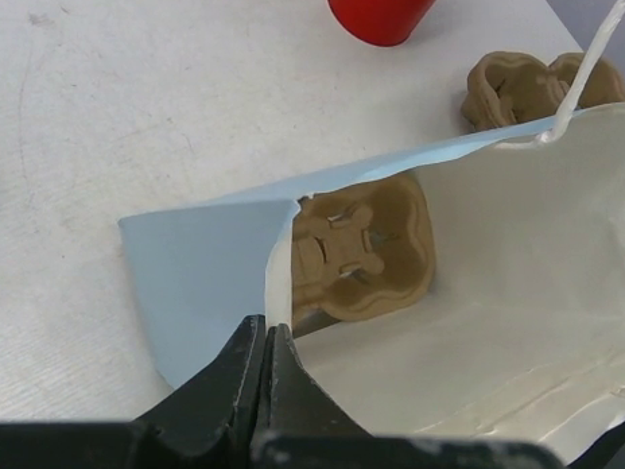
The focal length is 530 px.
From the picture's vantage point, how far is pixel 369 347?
0.384 meters

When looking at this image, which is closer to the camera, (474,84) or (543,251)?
(543,251)

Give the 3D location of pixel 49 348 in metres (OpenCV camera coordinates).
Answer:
(-0.181, 0.078, 0.350)

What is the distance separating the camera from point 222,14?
51.9 cm

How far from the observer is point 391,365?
0.359m

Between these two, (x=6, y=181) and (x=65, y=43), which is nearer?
(x=6, y=181)

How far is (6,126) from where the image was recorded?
1.300 ft

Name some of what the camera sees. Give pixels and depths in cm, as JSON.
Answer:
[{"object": "brown cup carrier", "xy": [361, 245], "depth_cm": 38.6}, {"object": "paper bag", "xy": [530, 279], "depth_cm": 35.7}]

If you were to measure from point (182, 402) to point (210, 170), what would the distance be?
1.249ft

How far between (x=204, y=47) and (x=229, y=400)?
464mm

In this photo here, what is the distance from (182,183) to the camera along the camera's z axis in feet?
1.430

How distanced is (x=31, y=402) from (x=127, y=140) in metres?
0.214

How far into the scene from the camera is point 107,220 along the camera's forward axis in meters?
0.399

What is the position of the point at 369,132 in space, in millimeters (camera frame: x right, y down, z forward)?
(56, -100, 535)

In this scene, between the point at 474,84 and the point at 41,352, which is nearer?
the point at 41,352

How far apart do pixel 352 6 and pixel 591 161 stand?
1.110 feet

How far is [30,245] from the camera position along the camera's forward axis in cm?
37.1

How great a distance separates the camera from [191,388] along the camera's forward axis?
0.300 feet
